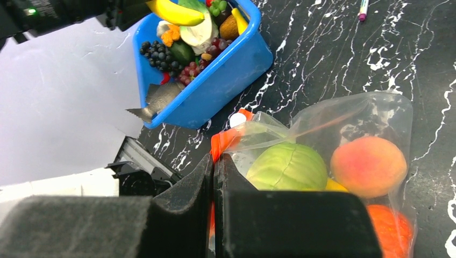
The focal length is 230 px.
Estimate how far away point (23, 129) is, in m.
0.58
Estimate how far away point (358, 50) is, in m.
0.38
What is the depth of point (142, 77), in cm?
56.4
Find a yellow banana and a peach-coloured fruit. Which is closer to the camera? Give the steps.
Yellow banana: pixel (179, 15), depth ≈ 38.8 cm
Peach-coloured fruit: pixel (368, 160), depth ≈ 30.4 cm
Depths: 30.4 < 38.8
Closer to the camera: peach-coloured fruit
